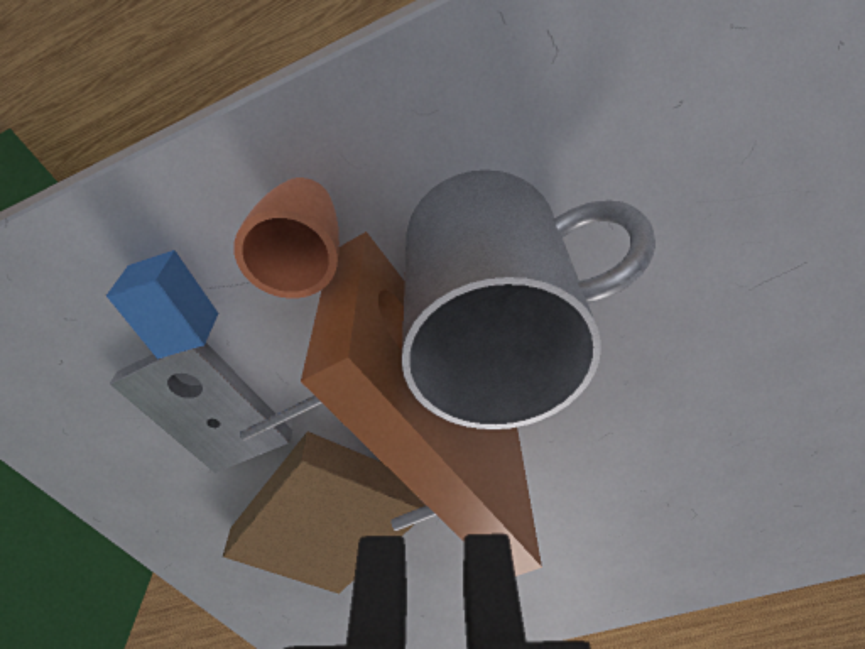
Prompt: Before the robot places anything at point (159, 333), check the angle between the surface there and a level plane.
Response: roughly 0°

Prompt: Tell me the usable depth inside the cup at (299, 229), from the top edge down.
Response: roughly 4.7 centimeters

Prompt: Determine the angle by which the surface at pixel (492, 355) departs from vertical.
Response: roughly 0°

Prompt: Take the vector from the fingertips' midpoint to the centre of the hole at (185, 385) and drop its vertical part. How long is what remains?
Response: roughly 20.5 centimeters

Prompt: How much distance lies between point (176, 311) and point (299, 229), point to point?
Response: roughly 7.7 centimeters

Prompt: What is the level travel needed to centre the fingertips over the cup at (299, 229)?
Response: roughly 6.8 centimeters

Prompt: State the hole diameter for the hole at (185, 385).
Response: roughly 2.1 centimeters

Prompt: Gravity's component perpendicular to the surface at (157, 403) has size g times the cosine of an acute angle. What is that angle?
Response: roughly 0°

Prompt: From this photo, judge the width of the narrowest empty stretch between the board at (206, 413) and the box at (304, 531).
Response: roughly 0.8 centimeters

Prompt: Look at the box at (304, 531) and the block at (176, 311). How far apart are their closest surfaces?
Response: roughly 10.8 centimeters

